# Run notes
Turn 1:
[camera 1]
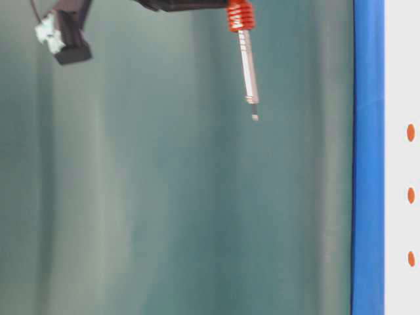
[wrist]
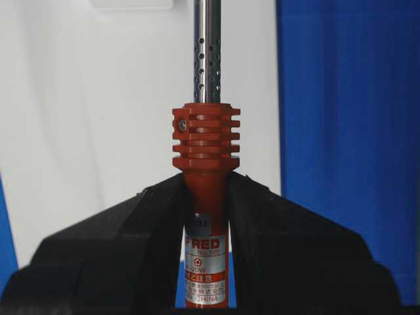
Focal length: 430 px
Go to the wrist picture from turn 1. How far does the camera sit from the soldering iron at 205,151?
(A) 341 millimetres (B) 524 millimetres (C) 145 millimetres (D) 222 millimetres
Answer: C
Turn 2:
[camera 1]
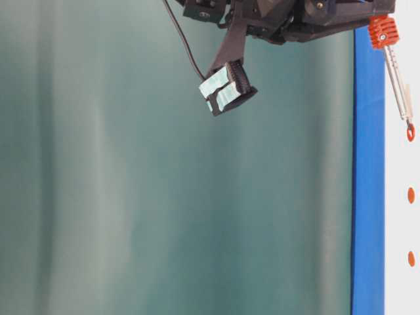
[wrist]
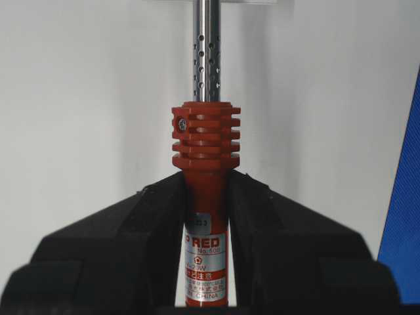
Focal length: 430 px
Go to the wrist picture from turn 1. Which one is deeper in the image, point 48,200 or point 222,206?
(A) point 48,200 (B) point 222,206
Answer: A
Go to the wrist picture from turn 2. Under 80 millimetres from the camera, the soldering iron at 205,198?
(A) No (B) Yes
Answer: A
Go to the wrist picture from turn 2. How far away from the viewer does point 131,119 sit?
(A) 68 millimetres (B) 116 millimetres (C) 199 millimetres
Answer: C
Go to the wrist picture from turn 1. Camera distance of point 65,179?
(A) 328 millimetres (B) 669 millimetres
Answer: A
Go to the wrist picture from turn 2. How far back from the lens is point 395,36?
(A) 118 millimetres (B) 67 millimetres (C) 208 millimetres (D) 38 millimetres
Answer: C
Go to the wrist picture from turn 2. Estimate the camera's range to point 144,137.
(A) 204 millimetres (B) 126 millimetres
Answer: A
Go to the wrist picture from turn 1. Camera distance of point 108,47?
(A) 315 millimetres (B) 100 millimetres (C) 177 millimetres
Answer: A
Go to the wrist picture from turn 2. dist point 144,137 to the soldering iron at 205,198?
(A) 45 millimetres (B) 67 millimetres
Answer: B
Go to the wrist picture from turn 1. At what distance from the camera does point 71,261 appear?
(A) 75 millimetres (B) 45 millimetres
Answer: A
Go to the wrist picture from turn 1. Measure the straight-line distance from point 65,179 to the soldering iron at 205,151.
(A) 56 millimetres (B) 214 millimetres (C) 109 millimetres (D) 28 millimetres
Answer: B
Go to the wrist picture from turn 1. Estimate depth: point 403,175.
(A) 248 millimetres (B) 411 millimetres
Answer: B
